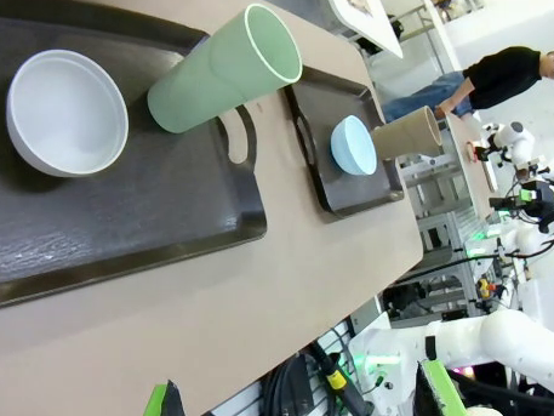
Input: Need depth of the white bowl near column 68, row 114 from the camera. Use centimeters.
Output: The white bowl near column 68, row 114 sits about 38.1 centimeters away.
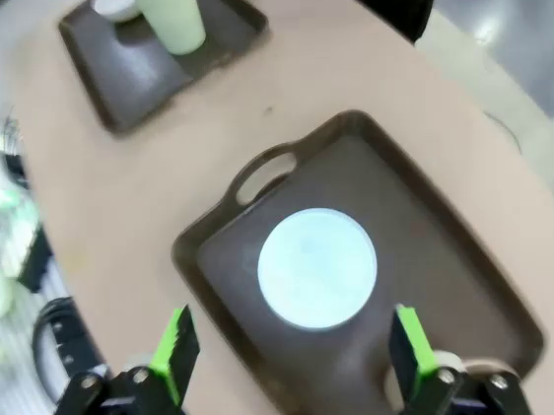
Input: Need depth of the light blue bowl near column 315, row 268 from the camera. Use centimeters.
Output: The light blue bowl near column 315, row 268 sits about 34.2 centimeters away.
